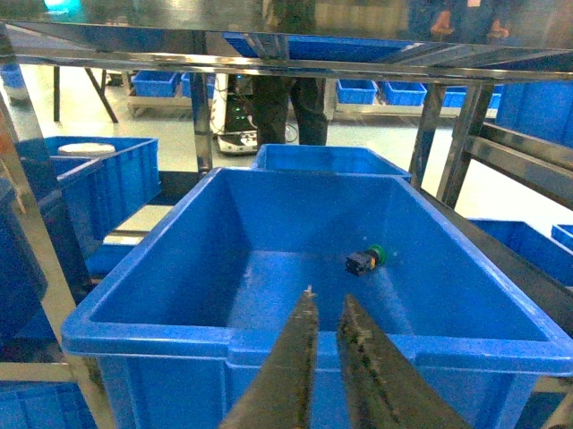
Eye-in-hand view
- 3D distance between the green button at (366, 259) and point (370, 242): 73 mm
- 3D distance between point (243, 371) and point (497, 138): 980 mm
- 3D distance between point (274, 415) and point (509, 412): 280 mm
